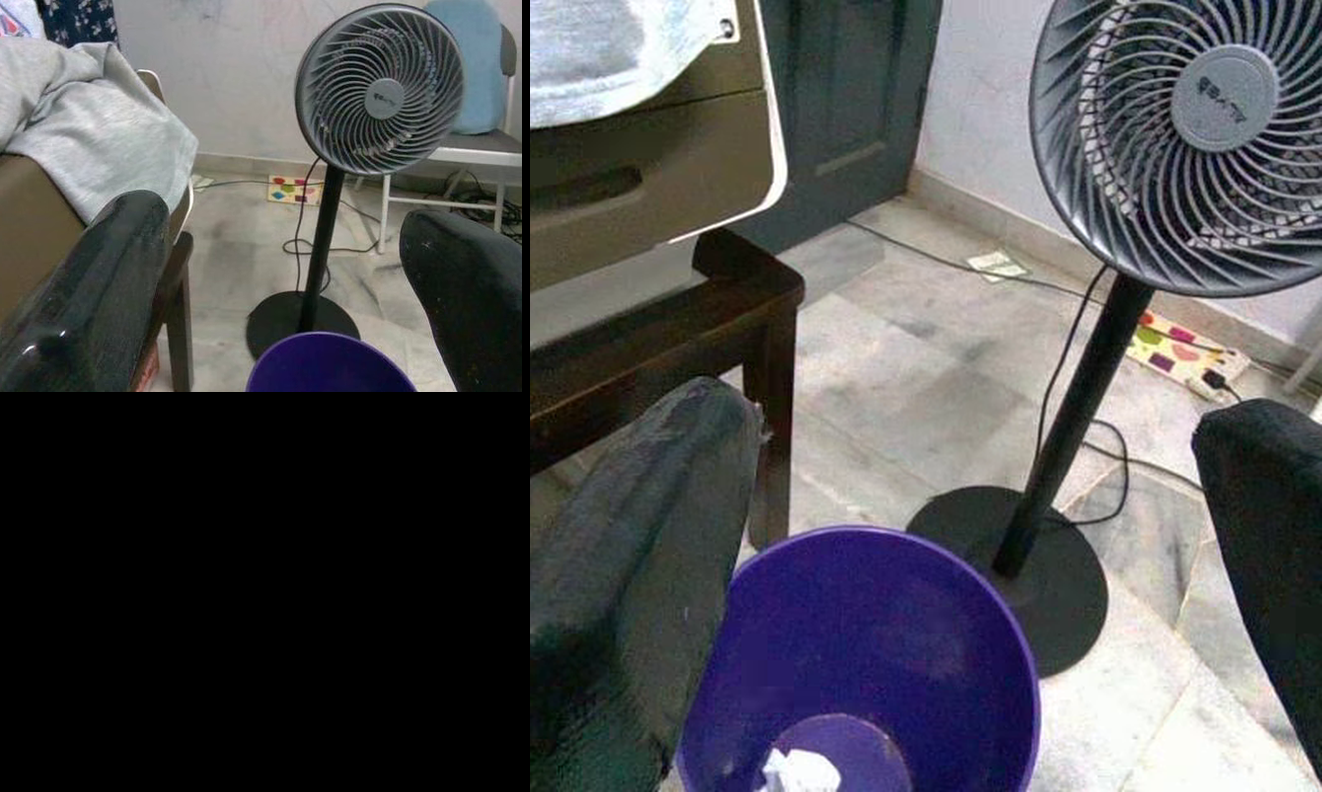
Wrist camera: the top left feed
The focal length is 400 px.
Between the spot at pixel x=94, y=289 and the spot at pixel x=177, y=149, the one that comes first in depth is the spot at pixel x=94, y=289.
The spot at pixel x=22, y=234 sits 266 mm from the camera.
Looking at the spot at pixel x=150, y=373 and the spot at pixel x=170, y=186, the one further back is the spot at pixel x=150, y=373.
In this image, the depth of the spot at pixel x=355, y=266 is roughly 1307 mm.
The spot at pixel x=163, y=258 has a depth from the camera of 101 mm.
